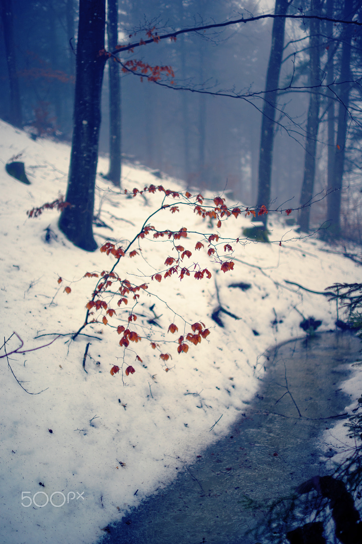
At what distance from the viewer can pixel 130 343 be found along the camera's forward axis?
4.23m

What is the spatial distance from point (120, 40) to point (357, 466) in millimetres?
25807

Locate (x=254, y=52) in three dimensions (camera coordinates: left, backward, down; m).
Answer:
(-6.97, -25.73, -20.69)

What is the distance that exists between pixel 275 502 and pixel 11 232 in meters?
5.85

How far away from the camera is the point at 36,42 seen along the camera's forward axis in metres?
19.9

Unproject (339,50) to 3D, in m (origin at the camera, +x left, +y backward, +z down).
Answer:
(-7.38, -12.73, -10.33)

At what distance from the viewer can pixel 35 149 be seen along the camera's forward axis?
1133 cm

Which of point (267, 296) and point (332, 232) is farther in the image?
point (332, 232)

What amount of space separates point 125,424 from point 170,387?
849mm

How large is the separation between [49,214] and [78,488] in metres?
5.40

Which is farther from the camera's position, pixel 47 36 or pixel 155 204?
pixel 47 36

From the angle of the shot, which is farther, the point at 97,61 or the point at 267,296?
the point at 267,296

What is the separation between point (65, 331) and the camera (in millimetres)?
3857

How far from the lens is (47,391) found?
124 inches

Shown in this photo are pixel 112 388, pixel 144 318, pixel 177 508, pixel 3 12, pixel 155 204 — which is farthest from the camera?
pixel 3 12

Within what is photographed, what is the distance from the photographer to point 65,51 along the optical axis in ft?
69.2

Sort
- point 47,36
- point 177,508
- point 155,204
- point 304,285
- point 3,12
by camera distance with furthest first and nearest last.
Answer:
point 47,36 > point 3,12 > point 155,204 > point 304,285 > point 177,508

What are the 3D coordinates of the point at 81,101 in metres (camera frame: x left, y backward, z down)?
(1.85, -5.07, -3.16)

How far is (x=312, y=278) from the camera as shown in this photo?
8.14 metres

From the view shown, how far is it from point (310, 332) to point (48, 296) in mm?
5685

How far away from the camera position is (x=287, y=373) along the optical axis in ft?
16.6

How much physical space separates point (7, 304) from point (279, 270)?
6.77 meters

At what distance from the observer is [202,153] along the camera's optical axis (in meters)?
22.0
